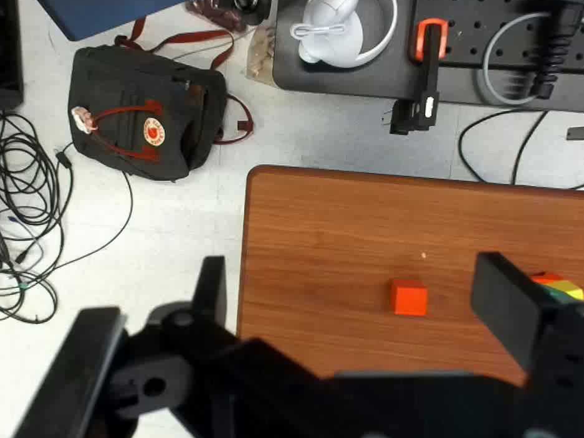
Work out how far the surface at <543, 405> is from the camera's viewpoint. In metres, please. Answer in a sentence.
The surface at <543, 405> appears at a camera distance of 0.080 m.
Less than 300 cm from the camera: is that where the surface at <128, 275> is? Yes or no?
Yes
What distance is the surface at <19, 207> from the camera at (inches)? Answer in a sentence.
The surface at <19, 207> has a depth from the camera of 55.8 in.
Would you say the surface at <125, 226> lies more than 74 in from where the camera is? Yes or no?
No
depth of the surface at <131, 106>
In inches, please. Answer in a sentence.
The surface at <131, 106> lies at roughly 44.2 in from the camera.
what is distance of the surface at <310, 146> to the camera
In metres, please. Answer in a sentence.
Looking through the camera, the surface at <310, 146> is about 1.304 m away.
